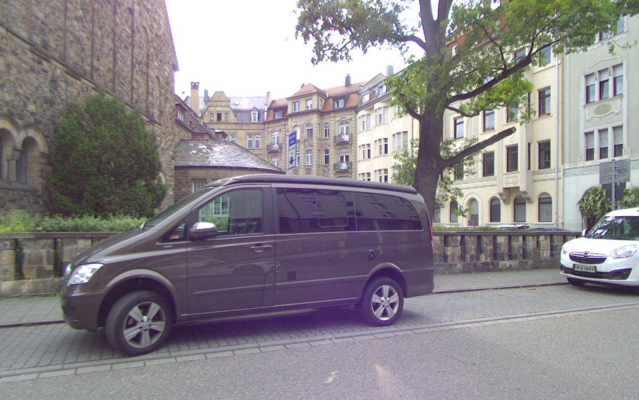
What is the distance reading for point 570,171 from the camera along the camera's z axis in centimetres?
2788

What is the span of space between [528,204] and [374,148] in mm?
21290

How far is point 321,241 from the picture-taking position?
5.33 m

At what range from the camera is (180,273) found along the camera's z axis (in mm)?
4484

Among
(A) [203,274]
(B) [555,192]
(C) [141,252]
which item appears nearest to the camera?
(C) [141,252]

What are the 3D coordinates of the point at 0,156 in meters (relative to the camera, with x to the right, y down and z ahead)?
(-9.54, -1.25, 12.14)

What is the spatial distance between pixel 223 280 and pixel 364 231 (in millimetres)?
1998

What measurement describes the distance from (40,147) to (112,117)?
2.44 metres

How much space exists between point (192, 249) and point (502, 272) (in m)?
9.12

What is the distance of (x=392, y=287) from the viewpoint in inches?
227

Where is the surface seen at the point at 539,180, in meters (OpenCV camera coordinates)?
(15.83, -1.30, 29.89)

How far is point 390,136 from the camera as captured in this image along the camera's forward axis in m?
46.4

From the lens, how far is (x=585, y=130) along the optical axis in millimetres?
27391

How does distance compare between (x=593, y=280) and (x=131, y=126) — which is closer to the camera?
(x=593, y=280)

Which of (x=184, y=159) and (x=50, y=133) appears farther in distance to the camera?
(x=184, y=159)

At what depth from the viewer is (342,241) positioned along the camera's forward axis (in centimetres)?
551

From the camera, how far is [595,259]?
29.4 feet

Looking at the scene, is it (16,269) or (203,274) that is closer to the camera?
(203,274)

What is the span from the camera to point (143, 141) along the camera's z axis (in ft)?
48.4

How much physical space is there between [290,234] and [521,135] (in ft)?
98.5

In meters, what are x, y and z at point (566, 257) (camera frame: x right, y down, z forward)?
(5.60, 1.27, 9.36)

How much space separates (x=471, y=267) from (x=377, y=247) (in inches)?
271

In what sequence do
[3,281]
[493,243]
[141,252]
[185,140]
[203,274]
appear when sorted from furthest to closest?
[185,140] > [493,243] > [3,281] > [203,274] > [141,252]
